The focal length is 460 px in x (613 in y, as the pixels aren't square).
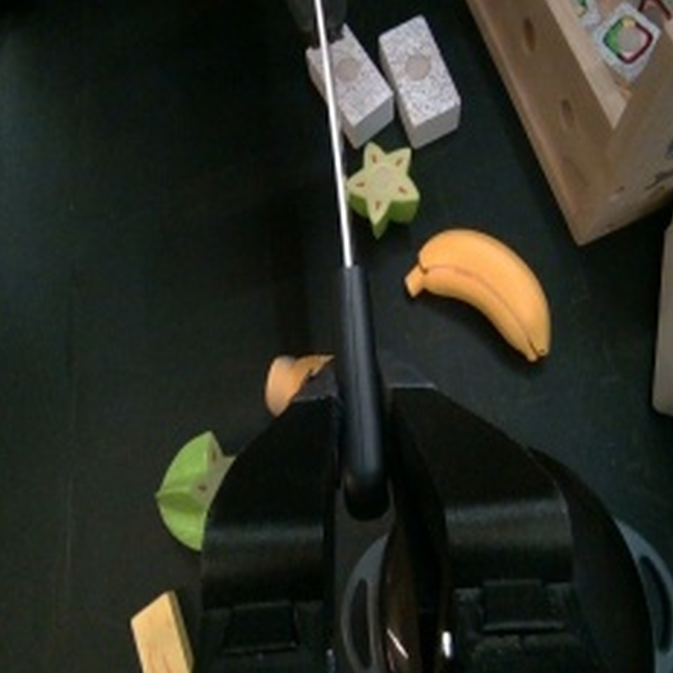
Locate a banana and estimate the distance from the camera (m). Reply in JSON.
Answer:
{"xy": [490, 284], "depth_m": 0.255}

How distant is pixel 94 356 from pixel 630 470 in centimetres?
33.0

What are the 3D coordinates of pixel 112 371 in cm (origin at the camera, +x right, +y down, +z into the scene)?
(-15.0, 1.7, 30.5)

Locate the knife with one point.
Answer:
(336, 176)

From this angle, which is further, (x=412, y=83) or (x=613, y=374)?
(x=412, y=83)

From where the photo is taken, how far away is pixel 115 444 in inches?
11.46

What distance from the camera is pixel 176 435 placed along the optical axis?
0.286m

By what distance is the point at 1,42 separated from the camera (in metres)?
0.428

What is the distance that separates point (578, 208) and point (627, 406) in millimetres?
90

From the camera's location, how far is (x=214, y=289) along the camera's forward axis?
310 mm

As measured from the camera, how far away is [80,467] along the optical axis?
29.1 centimetres

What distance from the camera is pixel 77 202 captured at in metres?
0.353

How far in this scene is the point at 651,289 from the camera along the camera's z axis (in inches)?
10.36

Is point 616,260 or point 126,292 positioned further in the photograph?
point 126,292

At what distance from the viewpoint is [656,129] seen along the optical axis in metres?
0.208

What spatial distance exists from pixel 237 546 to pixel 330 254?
0.789ft

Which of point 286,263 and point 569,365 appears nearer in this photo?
point 569,365

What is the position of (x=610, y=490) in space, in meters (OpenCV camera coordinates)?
(0.143, 0.060, 0.237)

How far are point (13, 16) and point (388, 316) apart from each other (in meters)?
0.442
